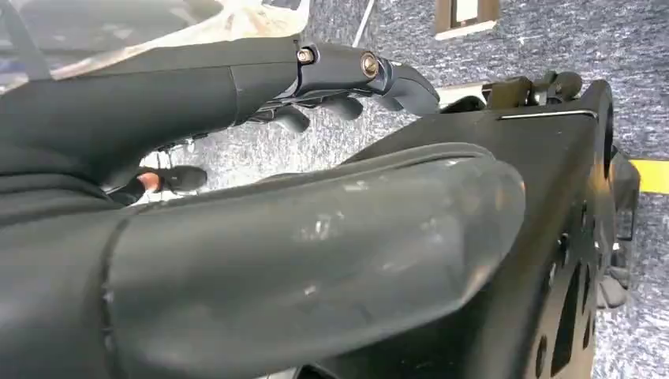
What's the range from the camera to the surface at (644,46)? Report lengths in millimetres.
308 mm
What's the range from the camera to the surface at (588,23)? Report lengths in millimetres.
339 mm
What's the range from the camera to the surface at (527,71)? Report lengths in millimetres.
378 mm
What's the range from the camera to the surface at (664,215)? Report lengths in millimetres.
295 mm
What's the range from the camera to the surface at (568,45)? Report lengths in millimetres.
350 mm
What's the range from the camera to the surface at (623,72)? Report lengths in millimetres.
317 mm
